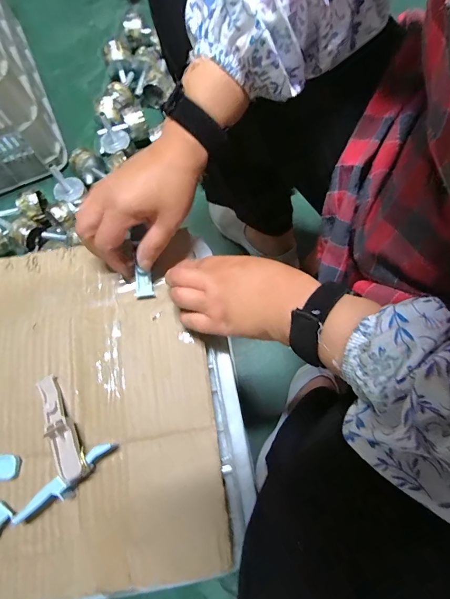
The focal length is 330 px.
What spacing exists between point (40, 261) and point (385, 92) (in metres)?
0.387

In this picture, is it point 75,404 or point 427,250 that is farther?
point 75,404

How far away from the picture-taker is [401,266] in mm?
271

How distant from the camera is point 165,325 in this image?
1.119 feet

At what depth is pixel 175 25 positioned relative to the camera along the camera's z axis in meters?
0.401

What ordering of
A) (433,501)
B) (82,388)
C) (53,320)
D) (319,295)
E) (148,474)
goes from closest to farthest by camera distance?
(433,501) < (319,295) < (148,474) < (82,388) < (53,320)

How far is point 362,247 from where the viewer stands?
1.000 ft

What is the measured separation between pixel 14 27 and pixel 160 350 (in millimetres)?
1149

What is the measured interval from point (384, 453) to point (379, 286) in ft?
0.500

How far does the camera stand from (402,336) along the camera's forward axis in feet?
0.585

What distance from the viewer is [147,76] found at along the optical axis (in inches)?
32.49

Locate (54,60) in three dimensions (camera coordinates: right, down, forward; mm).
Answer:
(-436, -598, 961)

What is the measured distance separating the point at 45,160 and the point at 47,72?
304mm

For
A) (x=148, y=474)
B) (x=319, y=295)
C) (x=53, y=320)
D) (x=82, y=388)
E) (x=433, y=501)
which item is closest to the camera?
(x=433, y=501)

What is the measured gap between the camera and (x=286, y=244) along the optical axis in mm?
590

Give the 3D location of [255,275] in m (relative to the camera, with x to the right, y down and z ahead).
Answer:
(0.027, -0.016, 0.283)

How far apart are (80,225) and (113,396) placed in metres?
0.162

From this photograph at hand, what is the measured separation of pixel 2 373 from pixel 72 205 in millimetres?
469

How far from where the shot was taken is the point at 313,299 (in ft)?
0.810

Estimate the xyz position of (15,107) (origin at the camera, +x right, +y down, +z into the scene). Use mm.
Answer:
(-380, -339, 673)

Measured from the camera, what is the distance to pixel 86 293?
0.358m

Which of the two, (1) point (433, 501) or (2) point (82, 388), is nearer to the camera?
(1) point (433, 501)

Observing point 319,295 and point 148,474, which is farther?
point 148,474
